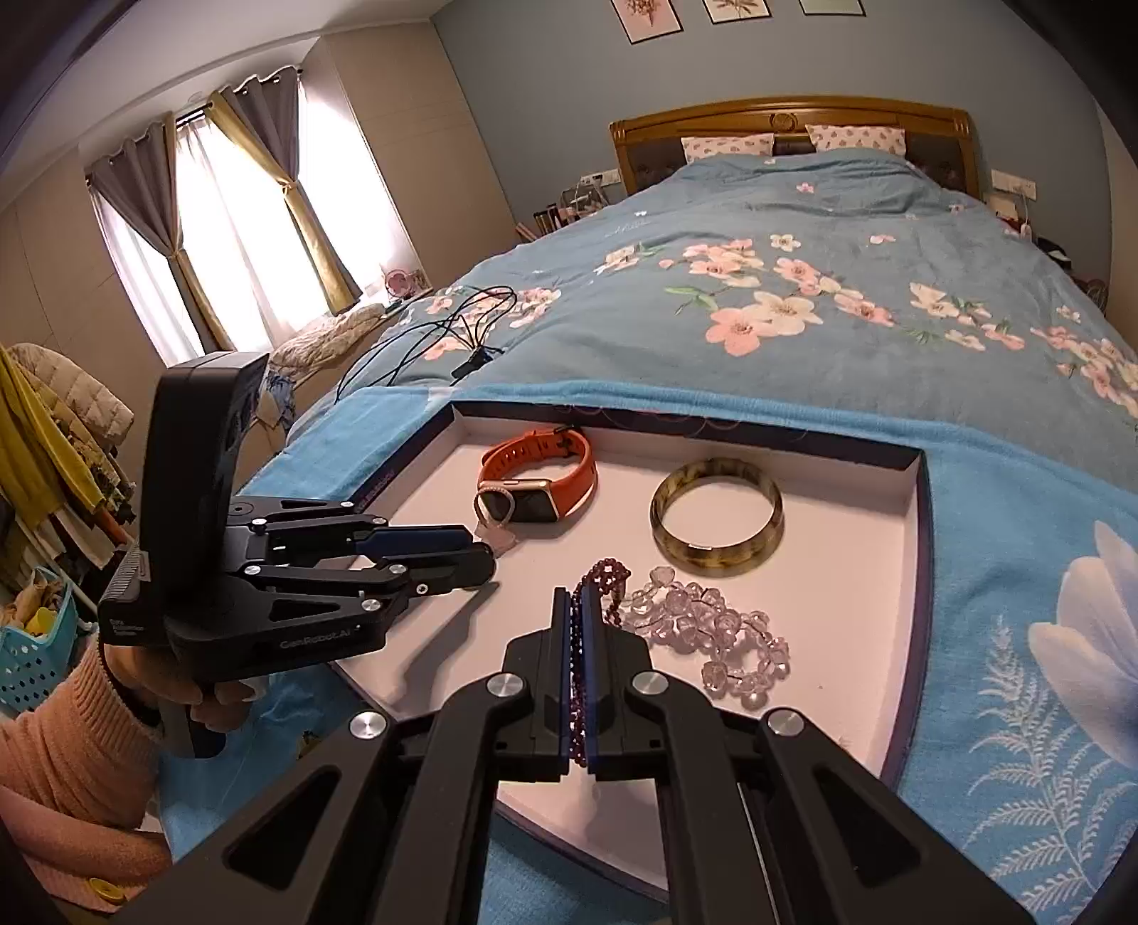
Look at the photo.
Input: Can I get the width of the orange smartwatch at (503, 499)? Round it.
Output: 6cm
